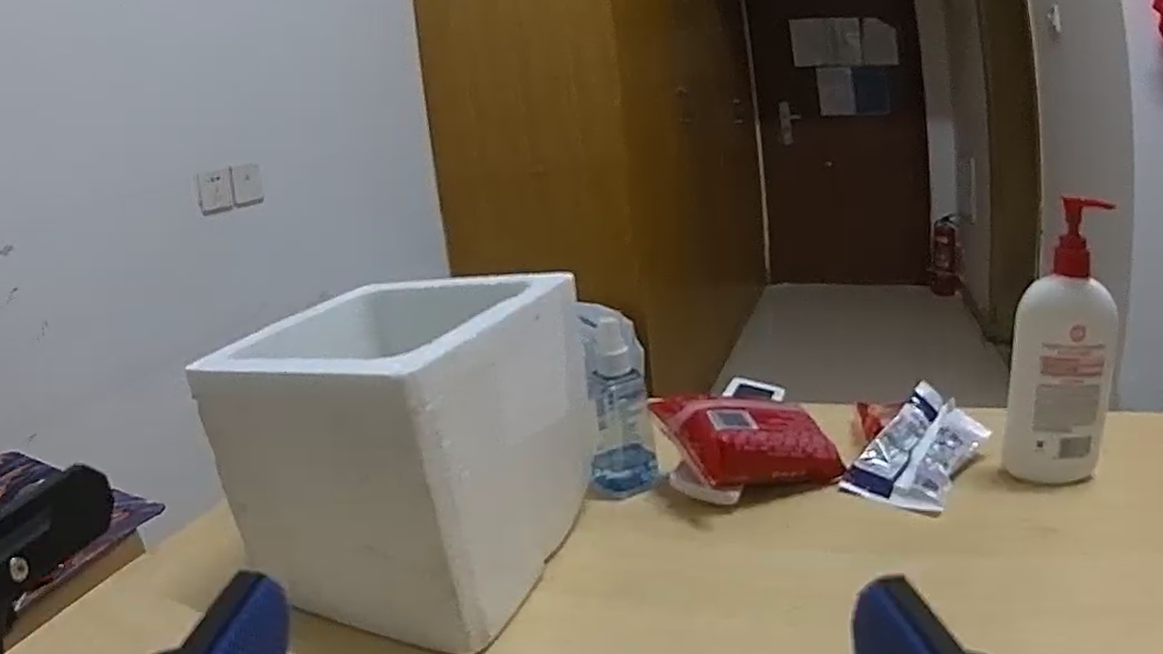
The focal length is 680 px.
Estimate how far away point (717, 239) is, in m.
2.687
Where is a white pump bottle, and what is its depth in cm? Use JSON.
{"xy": [1061, 366], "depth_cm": 35.9}
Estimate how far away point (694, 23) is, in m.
2.375
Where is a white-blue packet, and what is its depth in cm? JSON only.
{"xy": [925, 458], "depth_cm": 42.3}
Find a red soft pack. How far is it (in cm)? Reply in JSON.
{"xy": [745, 443], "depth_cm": 42.2}
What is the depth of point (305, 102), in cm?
139.4
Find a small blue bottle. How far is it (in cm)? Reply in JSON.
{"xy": [619, 405], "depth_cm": 46.0}
